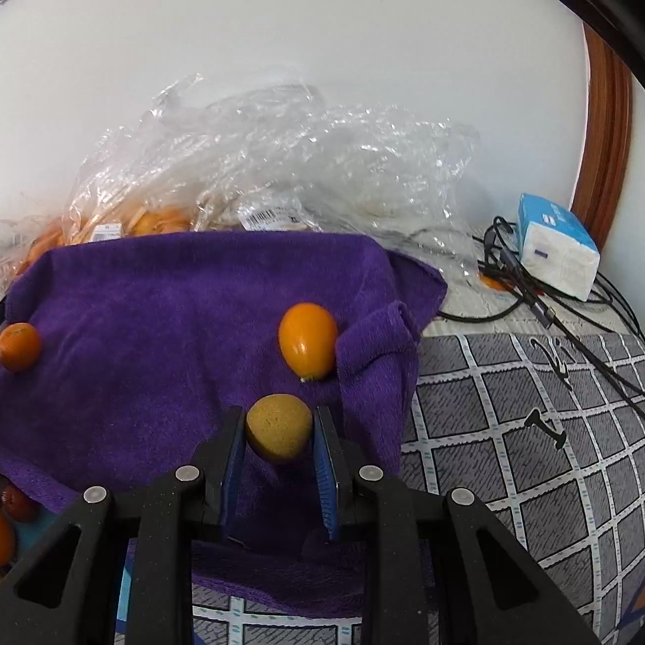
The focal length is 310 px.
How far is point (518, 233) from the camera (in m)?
0.259
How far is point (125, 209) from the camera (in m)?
0.285
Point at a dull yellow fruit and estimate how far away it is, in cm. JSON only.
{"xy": [279, 419], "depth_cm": 10.5}
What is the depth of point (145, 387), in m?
0.163
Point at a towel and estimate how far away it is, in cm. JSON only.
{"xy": [158, 332], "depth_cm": 19.5}
